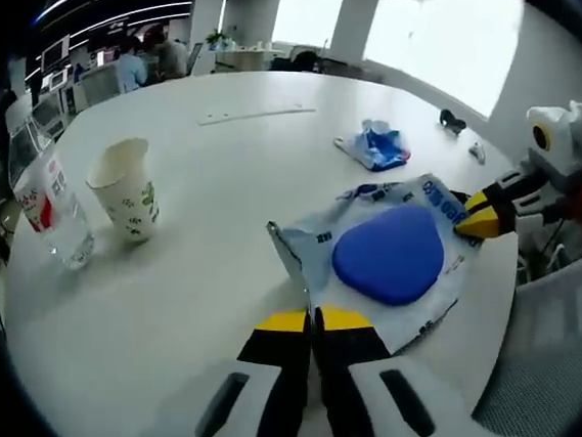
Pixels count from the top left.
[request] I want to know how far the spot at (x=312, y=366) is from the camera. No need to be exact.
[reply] 13 cm
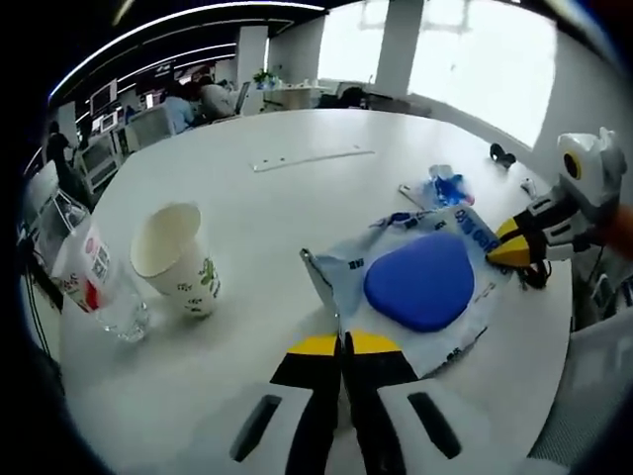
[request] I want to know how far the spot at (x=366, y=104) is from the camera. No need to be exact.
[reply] 226 cm
